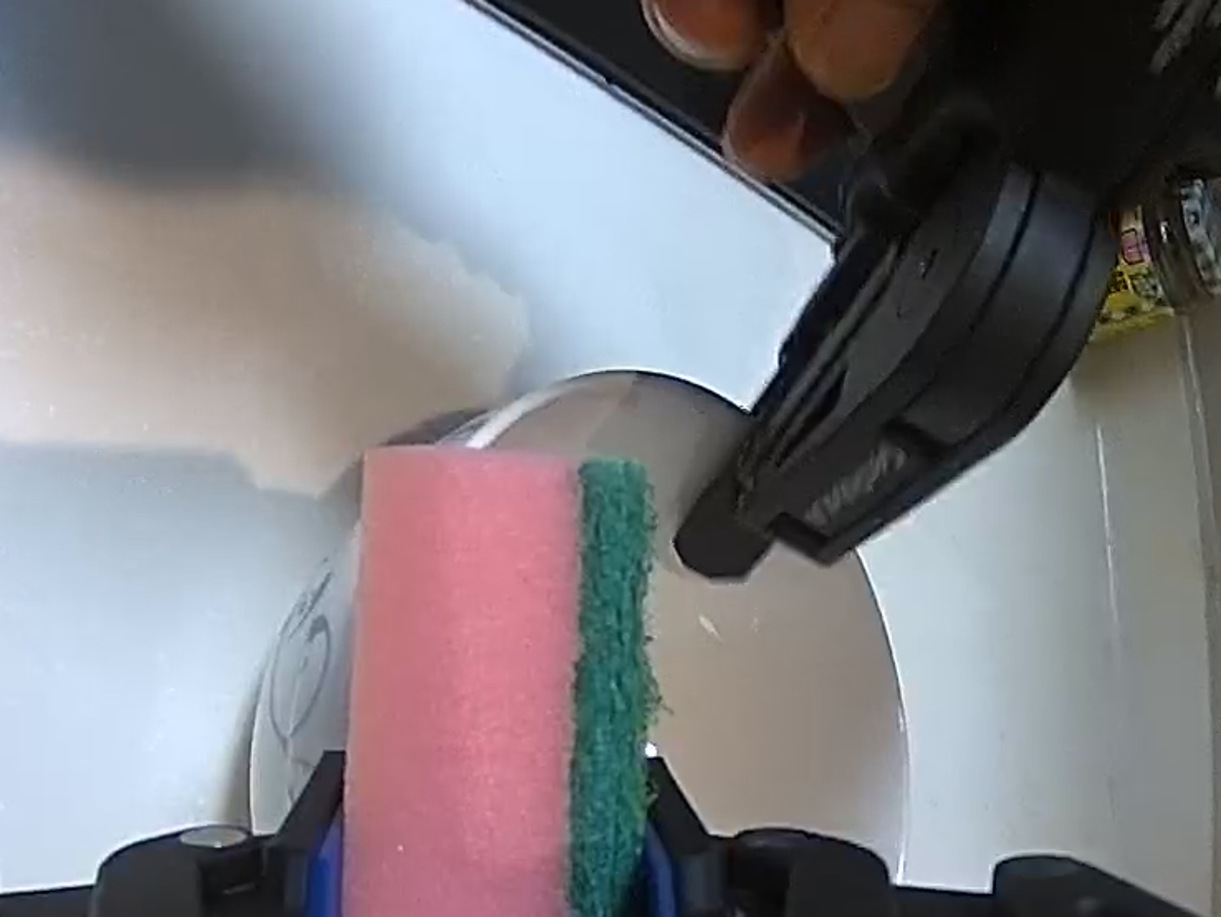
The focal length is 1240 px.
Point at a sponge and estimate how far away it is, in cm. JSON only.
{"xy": [493, 742], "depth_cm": 12.1}
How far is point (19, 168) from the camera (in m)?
0.248
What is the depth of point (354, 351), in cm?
30.0
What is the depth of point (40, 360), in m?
0.245
